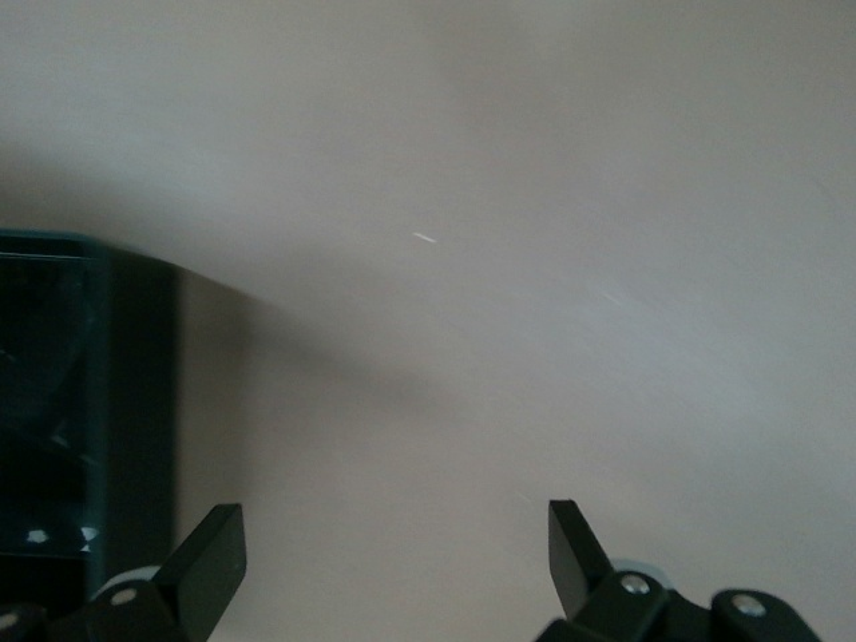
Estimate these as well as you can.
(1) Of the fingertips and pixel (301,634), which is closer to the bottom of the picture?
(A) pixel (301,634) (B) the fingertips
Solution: A
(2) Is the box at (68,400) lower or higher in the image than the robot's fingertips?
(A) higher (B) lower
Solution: A
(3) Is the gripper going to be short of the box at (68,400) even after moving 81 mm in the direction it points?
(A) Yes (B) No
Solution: A
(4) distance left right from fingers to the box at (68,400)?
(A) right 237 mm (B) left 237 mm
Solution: B
